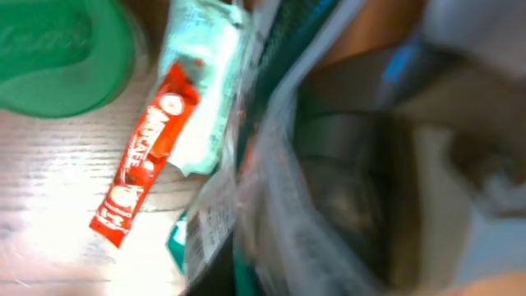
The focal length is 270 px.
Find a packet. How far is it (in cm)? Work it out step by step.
Location: (168, 111)
Endpoints: (128, 144), (164, 164)
Apparent size = √((164 - 128)² + (164 - 144)²) = 41 px
Real size ≈ 2.9 cm
Depth = focal length · real size / apparent size = 270 · 2.9 / 41 = 19.1 cm
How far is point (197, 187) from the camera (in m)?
0.232
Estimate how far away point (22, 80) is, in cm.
10.9
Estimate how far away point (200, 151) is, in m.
0.204
